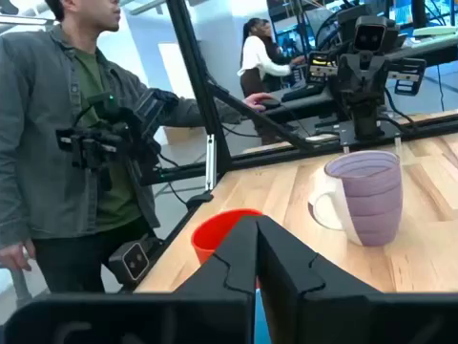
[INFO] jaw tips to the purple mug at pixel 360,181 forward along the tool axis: 23 centimetres
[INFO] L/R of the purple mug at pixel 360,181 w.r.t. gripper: Right
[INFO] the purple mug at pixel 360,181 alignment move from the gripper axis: 13 centimetres to the right and 7 centimetres down
